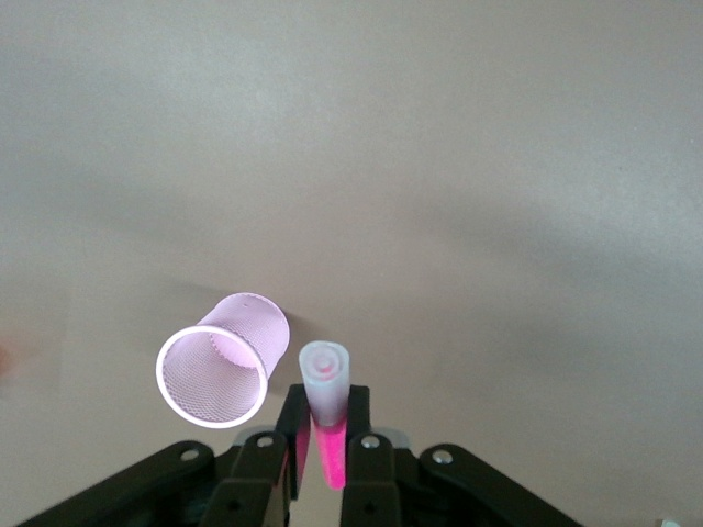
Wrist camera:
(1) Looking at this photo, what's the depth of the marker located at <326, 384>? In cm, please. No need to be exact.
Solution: 14 cm
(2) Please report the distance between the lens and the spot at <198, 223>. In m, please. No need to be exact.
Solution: 0.40 m
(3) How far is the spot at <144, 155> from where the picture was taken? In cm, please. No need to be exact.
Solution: 39 cm
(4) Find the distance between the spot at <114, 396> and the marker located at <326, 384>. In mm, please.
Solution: 418 mm
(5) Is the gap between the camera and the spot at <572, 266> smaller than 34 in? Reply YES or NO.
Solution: YES
